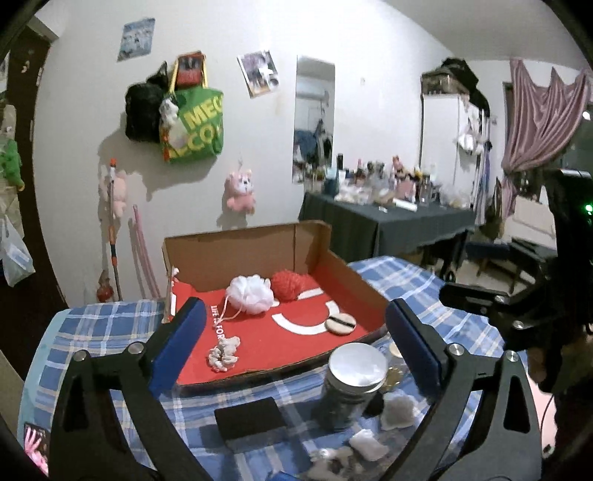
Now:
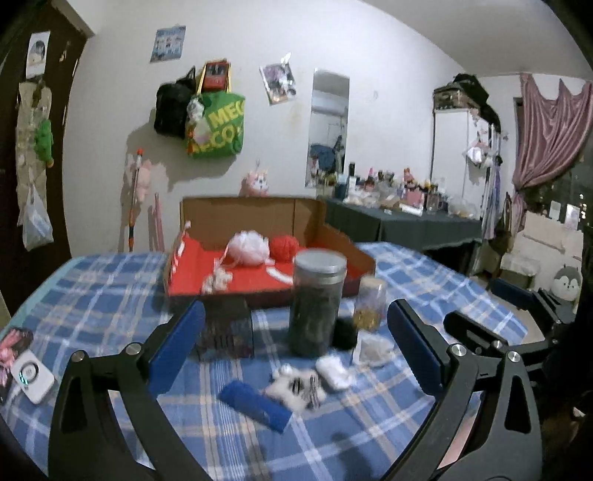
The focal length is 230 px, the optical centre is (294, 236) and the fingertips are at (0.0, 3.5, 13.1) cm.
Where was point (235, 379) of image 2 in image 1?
[276, 471]
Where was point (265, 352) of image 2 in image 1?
[297, 433]
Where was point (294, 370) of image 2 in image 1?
[331, 452]
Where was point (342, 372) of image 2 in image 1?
[377, 447]
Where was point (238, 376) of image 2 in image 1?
[277, 464]
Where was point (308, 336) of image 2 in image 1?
[340, 419]
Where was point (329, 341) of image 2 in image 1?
[360, 416]
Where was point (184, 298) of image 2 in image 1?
[194, 385]
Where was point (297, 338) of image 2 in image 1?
[328, 417]
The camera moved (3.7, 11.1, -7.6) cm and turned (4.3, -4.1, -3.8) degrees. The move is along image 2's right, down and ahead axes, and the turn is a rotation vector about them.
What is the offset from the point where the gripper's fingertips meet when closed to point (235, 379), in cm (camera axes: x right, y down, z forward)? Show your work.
Same point in image 1: (276, 471)
Lens distortion: too large to triangulate
Estimated depth ~ 20.0 cm
Right of the camera ~ -6.2 cm
Down from the camera ~ 15.0 cm
From the fingertips = (right, down, depth) - fingertips = (-6.2, 15.0, 20.0) - (0.0, 3.5, 13.1) = (-6.2, 11.5, 6.9) cm
Would closing now pinch that exact spot? no
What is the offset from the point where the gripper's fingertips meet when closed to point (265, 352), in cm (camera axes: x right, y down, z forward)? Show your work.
Same point in image 1: (297, 433)
Lens distortion: too large to triangulate
Estimated depth ~ 26.2 cm
Right of the camera ~ -3.6 cm
Down from the camera ~ 14.8 cm
From the fingertips = (right, down, depth) - fingertips = (-3.6, 14.8, 26.2) - (0.0, 3.5, 13.1) = (-3.6, 11.3, 13.1) cm
Would closing now pinch that exact spot? no
